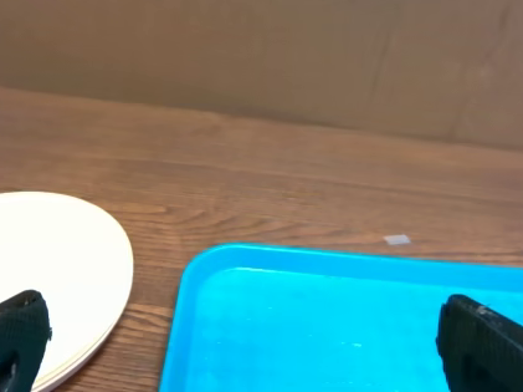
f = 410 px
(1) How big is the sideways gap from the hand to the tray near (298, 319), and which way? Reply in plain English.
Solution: Best guess: 4.1 cm right.
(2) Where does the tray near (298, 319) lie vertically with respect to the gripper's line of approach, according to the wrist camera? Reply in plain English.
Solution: Roughly 15.9 cm down.
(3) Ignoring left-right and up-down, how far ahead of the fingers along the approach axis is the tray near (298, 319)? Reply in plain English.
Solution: About 14.9 cm.
